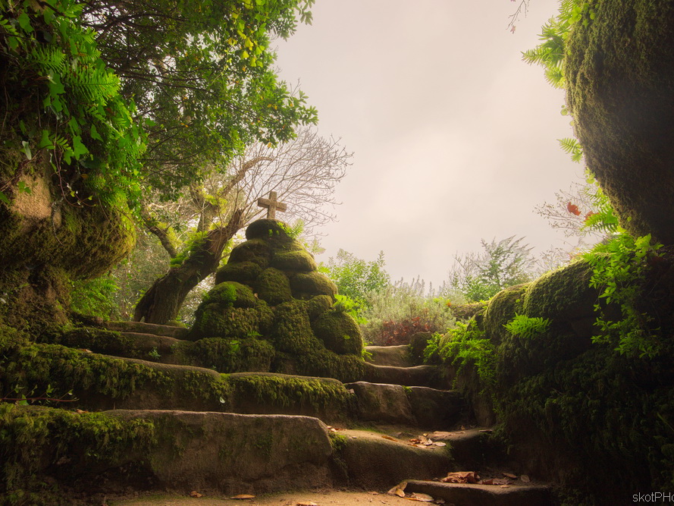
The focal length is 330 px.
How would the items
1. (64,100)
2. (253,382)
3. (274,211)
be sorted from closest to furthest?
(64,100) → (253,382) → (274,211)

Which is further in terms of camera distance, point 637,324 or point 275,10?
point 275,10

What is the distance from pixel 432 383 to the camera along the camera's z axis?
4776 mm

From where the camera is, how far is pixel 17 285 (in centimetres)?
298

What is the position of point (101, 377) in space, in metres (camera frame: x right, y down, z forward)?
(-1.93, 1.02, 2.65)

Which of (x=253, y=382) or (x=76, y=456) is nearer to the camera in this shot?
(x=76, y=456)

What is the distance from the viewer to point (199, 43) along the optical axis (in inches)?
207

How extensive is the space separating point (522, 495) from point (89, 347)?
3999 millimetres

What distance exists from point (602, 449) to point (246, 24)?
594 cm

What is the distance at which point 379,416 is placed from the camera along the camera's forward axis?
3819 millimetres

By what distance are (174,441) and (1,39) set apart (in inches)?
119

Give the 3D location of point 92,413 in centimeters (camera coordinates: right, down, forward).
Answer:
(-167, 109, 221)

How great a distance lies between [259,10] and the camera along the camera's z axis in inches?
167

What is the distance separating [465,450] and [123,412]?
3004mm

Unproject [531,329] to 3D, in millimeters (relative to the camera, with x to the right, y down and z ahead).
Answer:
(1822, 725, 3214)

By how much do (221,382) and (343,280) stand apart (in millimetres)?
6944

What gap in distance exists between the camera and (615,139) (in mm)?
2852

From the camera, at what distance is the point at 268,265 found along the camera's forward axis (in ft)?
18.9

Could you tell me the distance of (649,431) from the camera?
2190 mm

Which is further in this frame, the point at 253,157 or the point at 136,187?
the point at 253,157

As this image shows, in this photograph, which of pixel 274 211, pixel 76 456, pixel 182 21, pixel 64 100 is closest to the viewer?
pixel 76 456

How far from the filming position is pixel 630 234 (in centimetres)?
304

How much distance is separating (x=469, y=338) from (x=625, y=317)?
175cm
